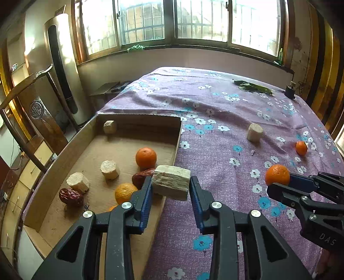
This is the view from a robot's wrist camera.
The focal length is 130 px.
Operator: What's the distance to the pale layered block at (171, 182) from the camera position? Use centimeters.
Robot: 10.5 cm
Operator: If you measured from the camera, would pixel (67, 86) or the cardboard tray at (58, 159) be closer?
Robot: the cardboard tray at (58, 159)
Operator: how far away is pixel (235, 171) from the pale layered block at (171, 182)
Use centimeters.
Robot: 14.7 cm
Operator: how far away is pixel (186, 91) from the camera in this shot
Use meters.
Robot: 0.422 m
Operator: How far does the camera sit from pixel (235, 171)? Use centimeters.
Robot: 20.2 cm
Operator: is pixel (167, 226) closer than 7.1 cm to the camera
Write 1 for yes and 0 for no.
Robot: 0
